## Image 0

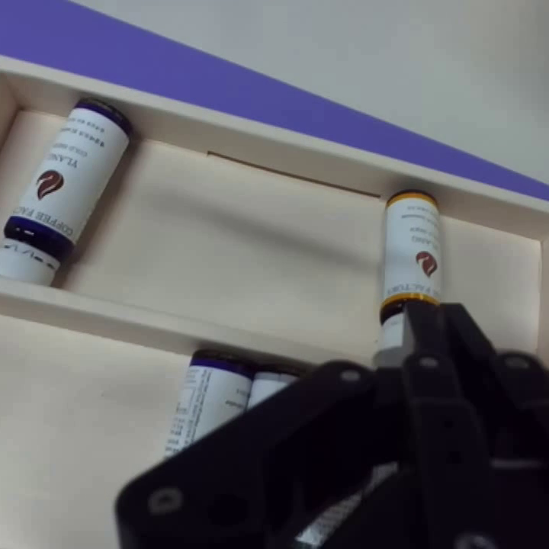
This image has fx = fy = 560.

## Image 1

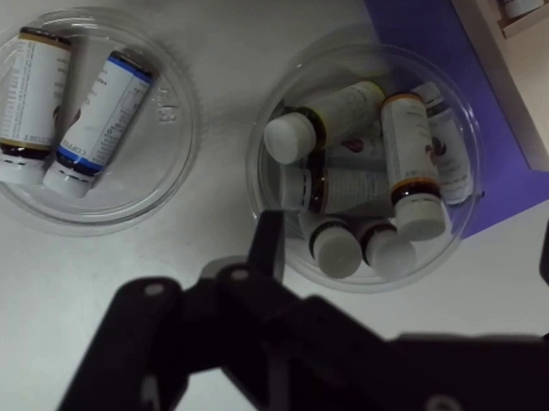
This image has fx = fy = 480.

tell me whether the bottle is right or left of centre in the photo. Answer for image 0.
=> left
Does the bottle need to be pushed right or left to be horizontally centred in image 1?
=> left
